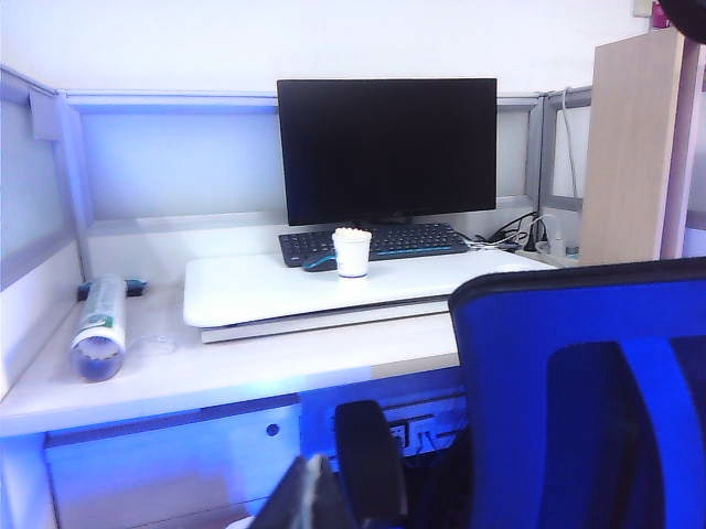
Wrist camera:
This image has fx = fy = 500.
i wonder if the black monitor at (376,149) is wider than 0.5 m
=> no
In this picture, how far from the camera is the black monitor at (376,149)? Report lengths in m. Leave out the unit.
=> 1.147
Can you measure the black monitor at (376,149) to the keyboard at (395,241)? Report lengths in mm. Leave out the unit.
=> 221
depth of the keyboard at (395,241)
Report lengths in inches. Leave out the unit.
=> 47.1
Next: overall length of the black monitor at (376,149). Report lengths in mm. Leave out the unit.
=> 517
